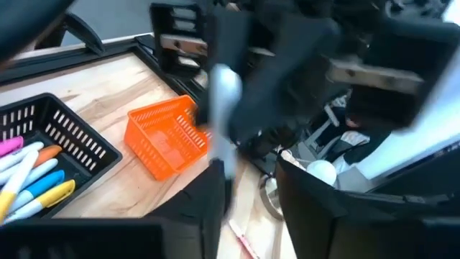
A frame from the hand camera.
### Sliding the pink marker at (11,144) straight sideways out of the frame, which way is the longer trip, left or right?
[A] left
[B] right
[B] right

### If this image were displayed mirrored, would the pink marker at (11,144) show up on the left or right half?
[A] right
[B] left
[A] right

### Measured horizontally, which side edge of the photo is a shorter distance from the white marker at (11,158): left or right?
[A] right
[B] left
[B] left

